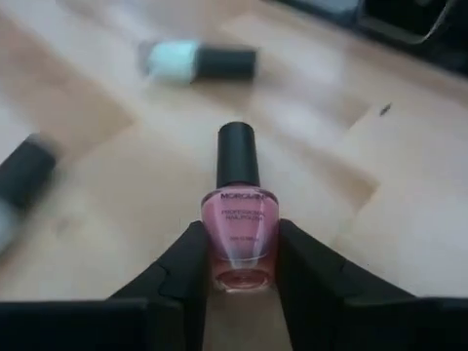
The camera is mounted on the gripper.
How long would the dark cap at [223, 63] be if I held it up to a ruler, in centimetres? Maybe 3.0 centimetres.
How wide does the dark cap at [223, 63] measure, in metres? I'd put it at 0.014 metres.
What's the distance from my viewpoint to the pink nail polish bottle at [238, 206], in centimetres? I'd estimate 9.8 centimetres.
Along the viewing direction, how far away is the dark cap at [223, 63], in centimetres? Maybe 15.9 centimetres.
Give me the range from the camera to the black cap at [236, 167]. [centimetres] I'd say 11.1 centimetres.
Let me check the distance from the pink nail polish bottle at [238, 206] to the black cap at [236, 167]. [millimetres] About 18 millimetres, straight-line.
